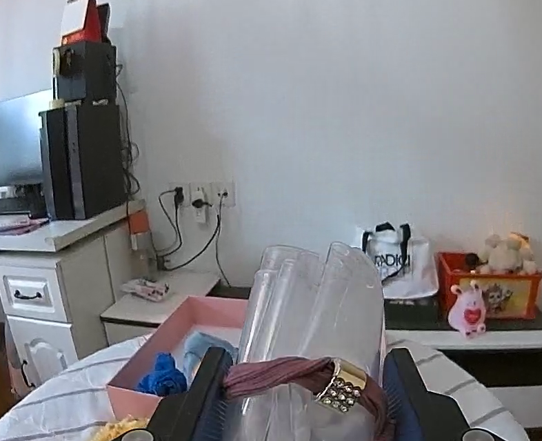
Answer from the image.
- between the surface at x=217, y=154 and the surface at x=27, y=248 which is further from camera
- The surface at x=217, y=154 lies farther out.
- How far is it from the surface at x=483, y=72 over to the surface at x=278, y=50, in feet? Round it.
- Approximately 2 ft.
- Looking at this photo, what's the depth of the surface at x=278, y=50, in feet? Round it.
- About 5 ft from the camera.
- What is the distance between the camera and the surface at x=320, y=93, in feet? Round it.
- Maybe 5 ft.
